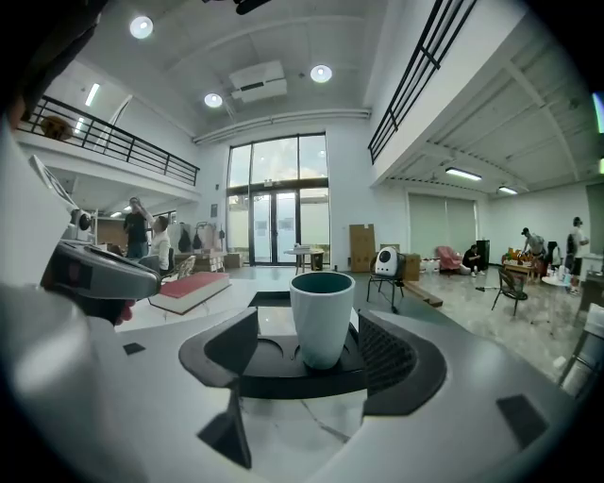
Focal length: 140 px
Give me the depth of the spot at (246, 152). around 4.41 m
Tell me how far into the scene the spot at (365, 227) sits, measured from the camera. around 3.56 m
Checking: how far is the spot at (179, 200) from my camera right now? around 4.03 m
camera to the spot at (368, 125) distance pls around 3.68 m
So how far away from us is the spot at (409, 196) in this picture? around 3.60 m
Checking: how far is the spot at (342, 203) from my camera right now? around 3.88 m
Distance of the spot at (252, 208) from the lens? around 4.41 m
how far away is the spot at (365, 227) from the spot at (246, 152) around 4.68 m
